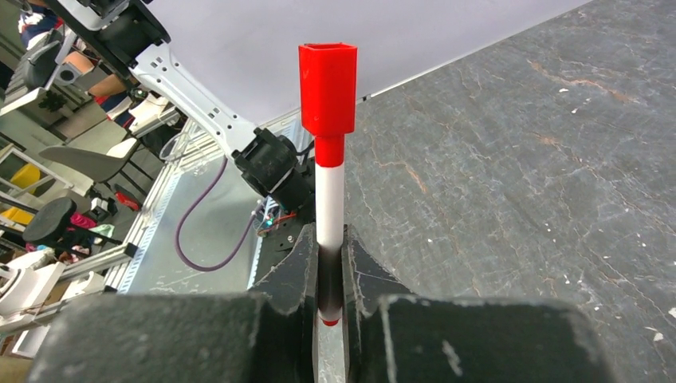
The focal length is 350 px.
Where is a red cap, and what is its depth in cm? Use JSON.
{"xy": [327, 59], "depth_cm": 8.8}
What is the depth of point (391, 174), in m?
0.544
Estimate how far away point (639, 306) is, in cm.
29.6
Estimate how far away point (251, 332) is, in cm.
4.0
